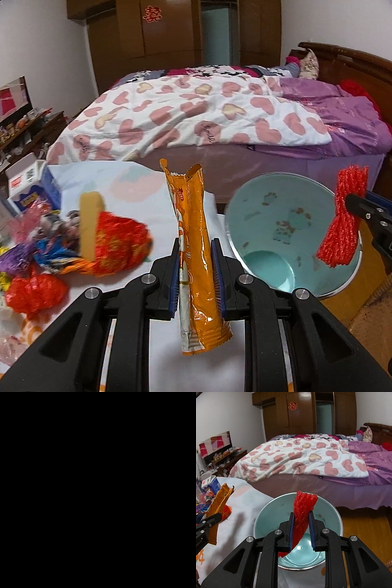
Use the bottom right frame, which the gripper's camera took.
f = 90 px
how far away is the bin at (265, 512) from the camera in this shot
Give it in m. 0.262m, roughly.
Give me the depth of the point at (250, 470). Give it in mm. Maybe 807mm.
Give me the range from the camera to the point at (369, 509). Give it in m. Close to 0.818m.
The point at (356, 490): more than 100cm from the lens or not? Nope.
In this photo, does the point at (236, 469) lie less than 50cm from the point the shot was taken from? Nope.
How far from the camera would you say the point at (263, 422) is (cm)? Approximately 318.6cm.
